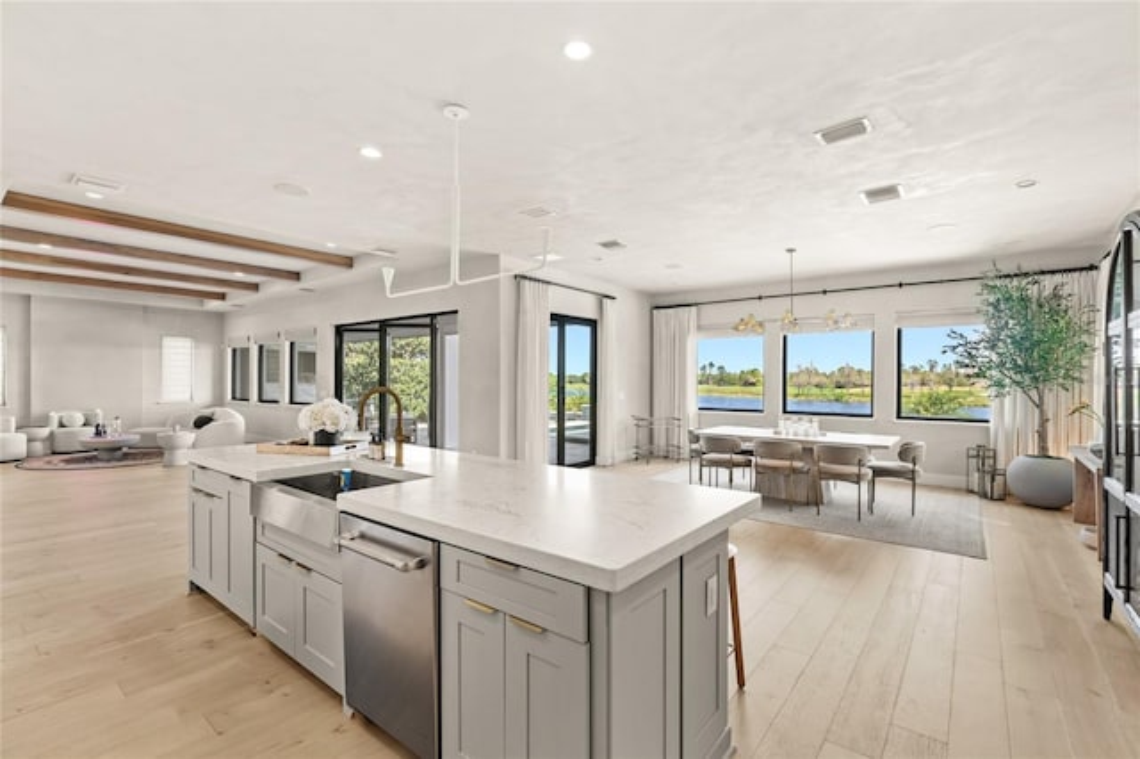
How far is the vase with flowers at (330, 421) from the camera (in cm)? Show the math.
Endpoints: (297, 421), (356, 421)
Actual span ≈ 34.7 cm
Span in pixels = 356 - 297 = 59 px
Focal length ≈ 540 px
Depth = focal length · actual span / span in pixels = 540 · 34.7 / 59 = 317.6 cm
